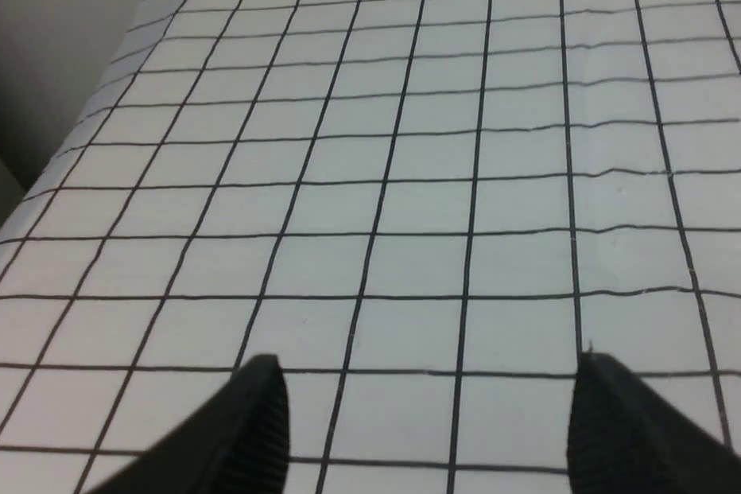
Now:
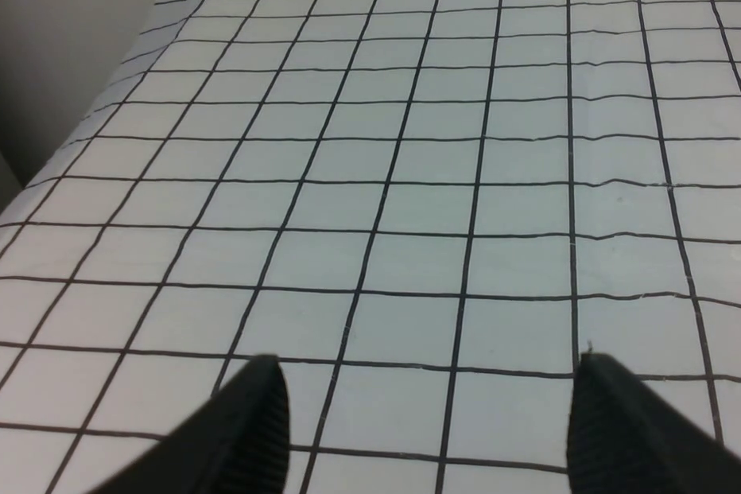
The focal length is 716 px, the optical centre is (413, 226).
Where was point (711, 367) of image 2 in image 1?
[716, 363]
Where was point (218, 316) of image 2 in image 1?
[222, 328]
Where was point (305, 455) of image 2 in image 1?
[316, 466]
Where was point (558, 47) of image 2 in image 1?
[552, 29]
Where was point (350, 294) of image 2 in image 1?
[352, 300]
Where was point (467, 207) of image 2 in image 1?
[466, 204]
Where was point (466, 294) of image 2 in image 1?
[468, 296]
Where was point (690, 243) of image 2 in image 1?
[692, 233]
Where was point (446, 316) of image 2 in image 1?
[449, 319]
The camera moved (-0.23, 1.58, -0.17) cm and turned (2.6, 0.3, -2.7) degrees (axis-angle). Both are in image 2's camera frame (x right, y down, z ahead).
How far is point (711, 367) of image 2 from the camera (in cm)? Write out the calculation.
In image 1: (716, 363)
Lens distortion: small
With the camera's turn undone = (716, 363) rotated by (-2.6, -0.3, 2.7) degrees = (707, 411)
Disparity in y = 411 - 367 = 44 px
Pixels from centre = 411 - 226 = 185 px
Depth = (focal length * move down - pixels from centre * move ahead) / disparity = (716 * 1.58 - 185 * (-0.17)) / 44 = (1131.28 - (-31.45)) / 44 = 1162.73 / 44 = 26.4 cm
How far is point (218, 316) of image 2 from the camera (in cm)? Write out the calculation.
In image 1: (222, 328)
Lens distortion: small
With the camera's turn undone = (222, 328) rotated by (-2.6, -0.3, 2.7) degrees = (211, 352)
Disparity in y = 352 - 316 = 36 px
Pixels from centre = 352 - 226 = 126 px
Depth = (focal length * move down - pixels from centre * move ahead) / disparity = (716 * 1.58 - 126 * (-0.17)) / 36 = (1131.28 - (-21.42)) / 36 = 1152.7 / 36 = 32.0 cm
